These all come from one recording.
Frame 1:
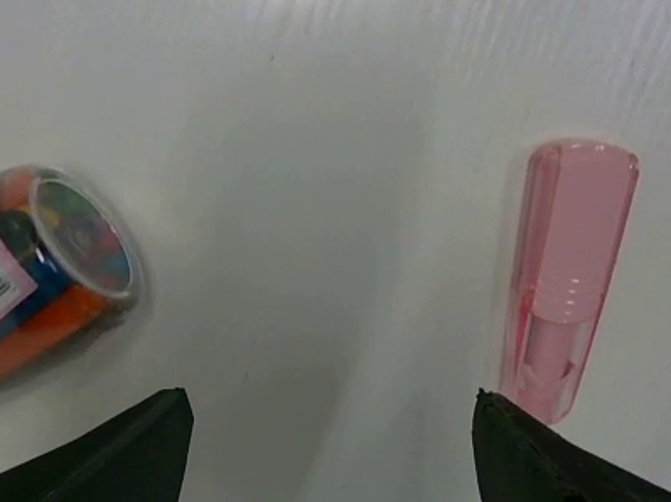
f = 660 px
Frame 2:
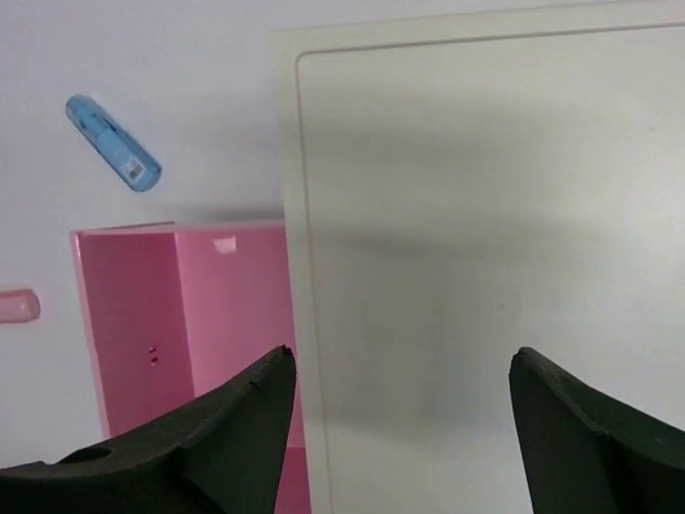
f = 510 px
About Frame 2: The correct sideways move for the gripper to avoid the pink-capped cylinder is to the right.
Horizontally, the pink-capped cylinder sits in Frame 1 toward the right.
